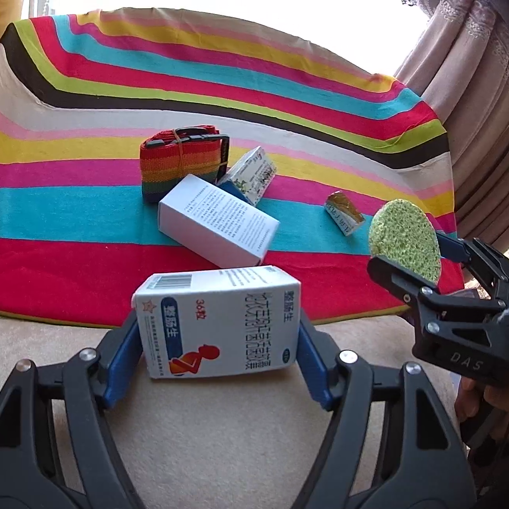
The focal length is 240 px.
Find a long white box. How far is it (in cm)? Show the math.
Pixel: (216, 219)
Edges: (165, 195), (266, 254)
Size in pixels = √((266 - 165)² + (254 - 195)²) = 117 px
Physical size ≈ 8.3 cm
Depth = focal length · physical size / size in pixels = 240 · 8.3 / 117 = 17.0 cm
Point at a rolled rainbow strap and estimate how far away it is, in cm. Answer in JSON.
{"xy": [183, 168], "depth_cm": 19.2}
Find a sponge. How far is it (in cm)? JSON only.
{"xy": [404, 243], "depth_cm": 13.4}
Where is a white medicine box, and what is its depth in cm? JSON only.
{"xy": [216, 329], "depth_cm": 9.3}
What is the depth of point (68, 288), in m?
0.150
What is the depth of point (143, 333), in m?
0.090
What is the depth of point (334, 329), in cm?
17.6
